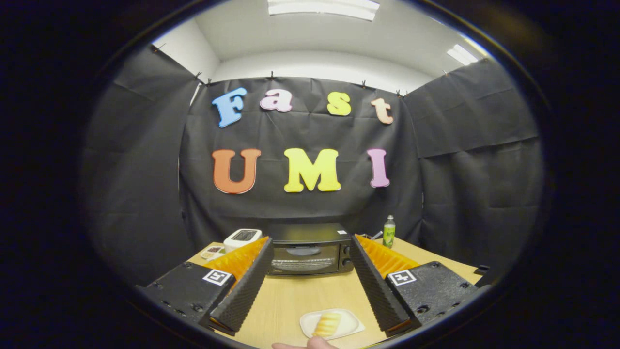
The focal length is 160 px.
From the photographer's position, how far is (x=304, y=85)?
1058 millimetres

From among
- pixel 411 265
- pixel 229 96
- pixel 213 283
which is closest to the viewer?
pixel 213 283

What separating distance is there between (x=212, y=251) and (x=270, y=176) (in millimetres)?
590

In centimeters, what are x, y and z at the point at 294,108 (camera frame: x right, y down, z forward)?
(-14.1, -59.1, 101.8)

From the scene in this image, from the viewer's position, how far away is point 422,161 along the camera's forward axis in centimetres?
106.8

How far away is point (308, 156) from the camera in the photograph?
3.264 ft

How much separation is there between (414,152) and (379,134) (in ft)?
1.158

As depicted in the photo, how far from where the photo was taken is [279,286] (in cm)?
42.3

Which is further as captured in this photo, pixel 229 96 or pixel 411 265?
pixel 229 96

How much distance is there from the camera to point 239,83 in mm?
969

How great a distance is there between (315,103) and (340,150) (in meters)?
0.456

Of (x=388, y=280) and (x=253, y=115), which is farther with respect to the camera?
(x=253, y=115)

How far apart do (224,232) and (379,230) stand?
1.017 m

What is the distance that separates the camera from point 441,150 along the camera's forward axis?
0.896 metres

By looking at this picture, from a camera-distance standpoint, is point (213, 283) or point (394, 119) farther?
point (394, 119)

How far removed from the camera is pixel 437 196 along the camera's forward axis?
36.48 inches

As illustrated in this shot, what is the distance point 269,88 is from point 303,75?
362mm

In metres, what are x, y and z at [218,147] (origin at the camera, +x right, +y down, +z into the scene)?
(-0.625, -0.256, 0.885)

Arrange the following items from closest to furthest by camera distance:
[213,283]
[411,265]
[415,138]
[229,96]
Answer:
[213,283]
[411,265]
[229,96]
[415,138]

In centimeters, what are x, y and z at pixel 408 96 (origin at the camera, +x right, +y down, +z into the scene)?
(91.9, -95.1, 113.0)

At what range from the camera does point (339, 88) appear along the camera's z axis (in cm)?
111.3

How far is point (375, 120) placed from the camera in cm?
110.3

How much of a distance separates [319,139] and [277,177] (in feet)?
1.321
